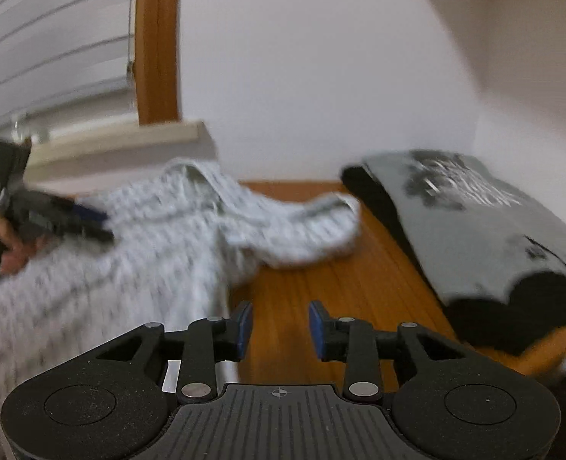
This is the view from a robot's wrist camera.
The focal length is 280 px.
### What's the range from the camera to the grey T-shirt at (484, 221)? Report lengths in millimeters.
282 mm

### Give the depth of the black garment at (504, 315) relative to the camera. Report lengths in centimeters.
18.9 cm

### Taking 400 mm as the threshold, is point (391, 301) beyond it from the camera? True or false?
false

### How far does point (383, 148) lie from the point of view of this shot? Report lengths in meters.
0.499 m

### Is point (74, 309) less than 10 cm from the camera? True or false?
false

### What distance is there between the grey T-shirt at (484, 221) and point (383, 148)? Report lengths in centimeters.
26.5 cm

